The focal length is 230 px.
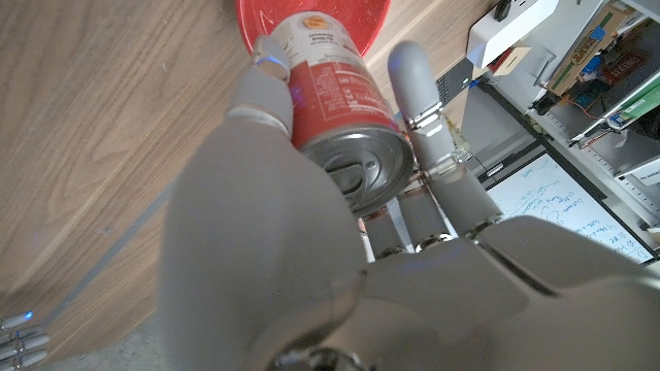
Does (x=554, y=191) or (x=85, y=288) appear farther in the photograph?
(x=554, y=191)

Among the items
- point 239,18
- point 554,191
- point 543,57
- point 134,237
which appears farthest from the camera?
point 554,191

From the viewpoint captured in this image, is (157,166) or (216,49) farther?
(157,166)

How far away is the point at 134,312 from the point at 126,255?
0.353 m

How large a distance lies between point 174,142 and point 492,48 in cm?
55.2

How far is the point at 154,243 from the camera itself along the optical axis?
46.7cm

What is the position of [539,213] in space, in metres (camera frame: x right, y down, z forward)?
(1.410, 0.105, 1.543)

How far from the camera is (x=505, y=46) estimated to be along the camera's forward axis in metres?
0.432

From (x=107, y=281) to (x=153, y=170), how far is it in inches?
13.39

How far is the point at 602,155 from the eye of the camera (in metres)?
1.492

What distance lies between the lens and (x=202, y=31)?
0.235m

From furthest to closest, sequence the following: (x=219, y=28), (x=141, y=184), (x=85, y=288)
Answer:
1. (x=85, y=288)
2. (x=141, y=184)
3. (x=219, y=28)

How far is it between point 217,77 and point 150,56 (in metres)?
0.064

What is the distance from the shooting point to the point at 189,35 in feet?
0.764

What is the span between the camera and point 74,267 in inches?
16.14

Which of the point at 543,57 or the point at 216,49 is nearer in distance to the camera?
the point at 216,49

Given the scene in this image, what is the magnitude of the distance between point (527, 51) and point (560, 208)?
95.3cm

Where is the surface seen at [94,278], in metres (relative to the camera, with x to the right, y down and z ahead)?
(-0.479, 0.152, 0.462)

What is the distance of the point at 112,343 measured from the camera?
782mm

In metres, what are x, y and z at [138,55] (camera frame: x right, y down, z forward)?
(-0.190, -0.129, 0.226)

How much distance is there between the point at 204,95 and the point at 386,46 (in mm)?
276

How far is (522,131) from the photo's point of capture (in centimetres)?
171.6

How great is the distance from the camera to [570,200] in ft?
4.884
